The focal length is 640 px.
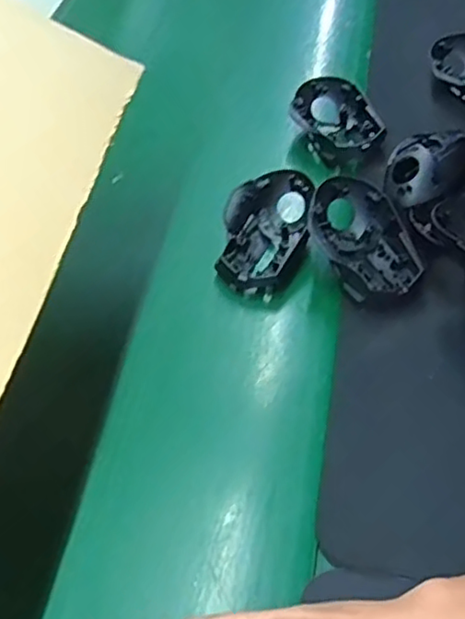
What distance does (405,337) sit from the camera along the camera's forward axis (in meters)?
0.471

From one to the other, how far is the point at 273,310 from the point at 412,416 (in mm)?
151

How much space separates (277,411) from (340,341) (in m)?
0.072

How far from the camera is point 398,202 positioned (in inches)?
21.04

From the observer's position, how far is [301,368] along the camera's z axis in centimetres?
47.6

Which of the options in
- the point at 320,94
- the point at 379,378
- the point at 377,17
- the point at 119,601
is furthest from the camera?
the point at 377,17

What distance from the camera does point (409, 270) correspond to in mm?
504

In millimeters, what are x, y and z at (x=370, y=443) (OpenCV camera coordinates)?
(94, 92, 423)

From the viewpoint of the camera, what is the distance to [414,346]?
1.533 feet

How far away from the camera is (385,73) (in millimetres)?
722

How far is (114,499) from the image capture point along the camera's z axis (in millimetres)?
438

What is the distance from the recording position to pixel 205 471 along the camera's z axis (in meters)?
0.449

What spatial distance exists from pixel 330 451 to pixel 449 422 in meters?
0.086

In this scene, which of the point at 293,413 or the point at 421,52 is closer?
the point at 293,413

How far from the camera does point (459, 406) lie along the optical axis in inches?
17.10

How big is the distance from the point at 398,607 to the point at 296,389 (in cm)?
19.4

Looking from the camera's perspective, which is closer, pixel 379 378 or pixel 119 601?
pixel 119 601

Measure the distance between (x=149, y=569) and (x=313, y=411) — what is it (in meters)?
0.152

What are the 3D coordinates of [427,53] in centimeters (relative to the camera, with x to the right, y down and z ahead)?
(20.9, -27.2, 68.6)

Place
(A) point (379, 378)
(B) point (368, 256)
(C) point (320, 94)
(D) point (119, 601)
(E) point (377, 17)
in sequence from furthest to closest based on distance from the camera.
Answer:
(E) point (377, 17)
(C) point (320, 94)
(B) point (368, 256)
(A) point (379, 378)
(D) point (119, 601)

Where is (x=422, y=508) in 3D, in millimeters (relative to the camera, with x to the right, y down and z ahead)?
(121, 127, 392)

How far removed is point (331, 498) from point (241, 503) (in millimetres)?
61

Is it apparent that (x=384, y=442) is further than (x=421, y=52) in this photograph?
No
